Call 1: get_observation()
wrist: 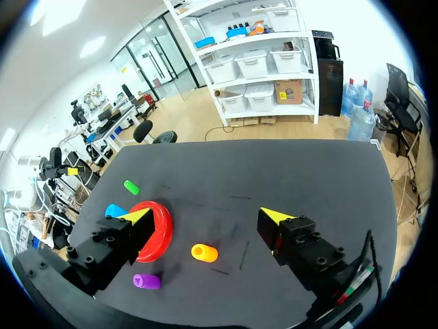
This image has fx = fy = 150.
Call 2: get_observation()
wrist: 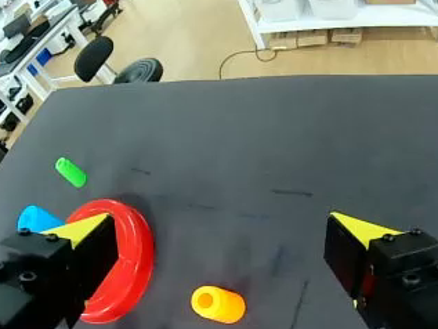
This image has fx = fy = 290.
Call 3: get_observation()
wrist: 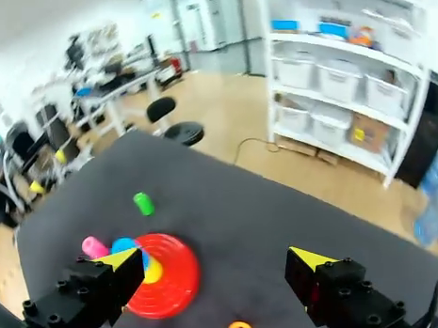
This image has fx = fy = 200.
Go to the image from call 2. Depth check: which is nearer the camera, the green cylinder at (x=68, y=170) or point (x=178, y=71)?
The green cylinder at (x=68, y=170).
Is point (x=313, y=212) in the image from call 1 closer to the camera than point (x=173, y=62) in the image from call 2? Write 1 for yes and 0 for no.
1
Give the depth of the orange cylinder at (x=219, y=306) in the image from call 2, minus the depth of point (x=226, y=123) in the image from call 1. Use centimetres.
-150.6 cm.
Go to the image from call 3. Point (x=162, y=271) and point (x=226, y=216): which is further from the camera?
Point (x=226, y=216).
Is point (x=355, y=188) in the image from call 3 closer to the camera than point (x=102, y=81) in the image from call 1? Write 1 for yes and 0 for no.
1
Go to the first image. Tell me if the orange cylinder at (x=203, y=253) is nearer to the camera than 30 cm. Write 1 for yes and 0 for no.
1
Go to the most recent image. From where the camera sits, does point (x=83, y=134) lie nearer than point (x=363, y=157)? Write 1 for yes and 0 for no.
0
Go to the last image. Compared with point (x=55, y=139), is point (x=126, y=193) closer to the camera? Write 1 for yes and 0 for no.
1
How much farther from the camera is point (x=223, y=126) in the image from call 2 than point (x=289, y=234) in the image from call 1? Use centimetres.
34.6 cm.
